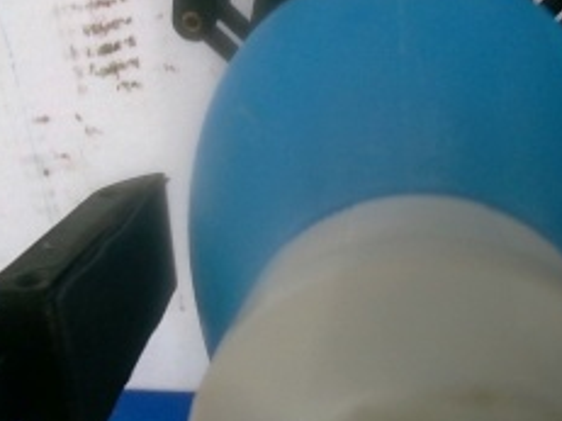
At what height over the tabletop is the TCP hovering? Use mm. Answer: Roughly 173 millimetres
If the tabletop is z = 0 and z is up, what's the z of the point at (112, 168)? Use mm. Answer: Roughly 0 millimetres
